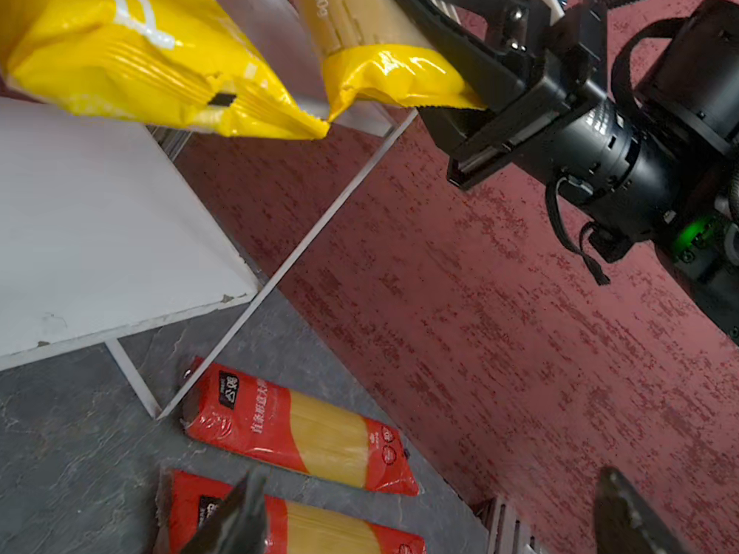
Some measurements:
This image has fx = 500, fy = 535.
Input: In this picture, the long yellow pasta pack seen at [97, 24] is left of the gripper or right?
Output: left
Input: Tool tip moves 26 mm along its heading. Still short of the long yellow pasta pack seen at [97, 24] afterwards? Reply YES or NO.
Output: YES
Input: How far is the long yellow pasta pack seen at [97, 24] displaced vertically from the end effector's aim, in the end effector frame?
Output: I'd say 74 mm up.
